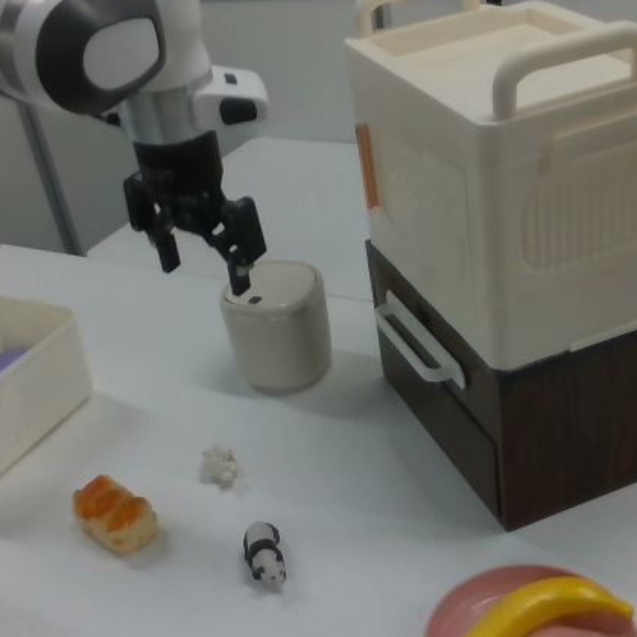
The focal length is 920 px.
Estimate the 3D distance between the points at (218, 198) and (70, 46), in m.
0.222
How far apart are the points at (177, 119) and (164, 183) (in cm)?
6.6
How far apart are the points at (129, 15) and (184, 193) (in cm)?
18.2
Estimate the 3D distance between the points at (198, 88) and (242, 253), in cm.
15.5
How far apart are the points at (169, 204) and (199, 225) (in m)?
0.038
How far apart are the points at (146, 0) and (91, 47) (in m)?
0.067
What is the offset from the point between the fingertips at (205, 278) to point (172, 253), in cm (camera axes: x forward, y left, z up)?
1.1, 3.6, 2.7
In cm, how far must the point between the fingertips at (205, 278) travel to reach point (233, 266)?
6.1
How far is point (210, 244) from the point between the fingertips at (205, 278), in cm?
7.1
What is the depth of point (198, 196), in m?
0.847
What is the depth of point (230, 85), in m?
0.795
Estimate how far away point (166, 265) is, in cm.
94.0
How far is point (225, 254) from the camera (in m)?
0.872
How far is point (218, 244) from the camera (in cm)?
86.3
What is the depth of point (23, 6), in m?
0.666
